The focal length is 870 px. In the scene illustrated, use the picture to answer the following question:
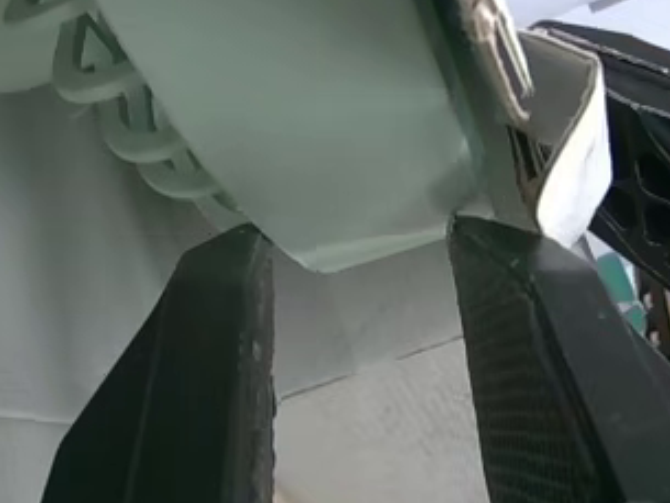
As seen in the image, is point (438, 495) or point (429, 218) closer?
point (429, 218)

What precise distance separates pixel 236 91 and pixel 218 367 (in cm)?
2.7

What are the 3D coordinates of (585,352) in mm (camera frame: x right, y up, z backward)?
(19, -8, -69)

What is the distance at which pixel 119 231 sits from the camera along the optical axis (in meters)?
0.17

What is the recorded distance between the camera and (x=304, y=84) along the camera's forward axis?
8.3 cm

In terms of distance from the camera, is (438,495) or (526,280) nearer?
(526,280)

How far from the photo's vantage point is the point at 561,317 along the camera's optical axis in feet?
0.23

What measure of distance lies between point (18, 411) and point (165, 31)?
0.07 metres

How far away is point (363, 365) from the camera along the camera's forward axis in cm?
19.0

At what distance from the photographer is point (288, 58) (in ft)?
0.27

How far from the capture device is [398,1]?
80mm

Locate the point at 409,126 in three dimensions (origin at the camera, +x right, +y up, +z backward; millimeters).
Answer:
(7, 13, -86)

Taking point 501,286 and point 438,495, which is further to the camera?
point 438,495

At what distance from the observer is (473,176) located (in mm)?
94

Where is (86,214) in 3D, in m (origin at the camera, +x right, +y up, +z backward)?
(-0.047, 0.007, -0.163)

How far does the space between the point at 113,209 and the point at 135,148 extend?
0.07 metres

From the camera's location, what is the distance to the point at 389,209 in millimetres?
96

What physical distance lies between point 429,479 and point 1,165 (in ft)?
0.45

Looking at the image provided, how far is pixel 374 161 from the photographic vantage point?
9.0cm

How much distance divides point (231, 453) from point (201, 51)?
0.123 ft
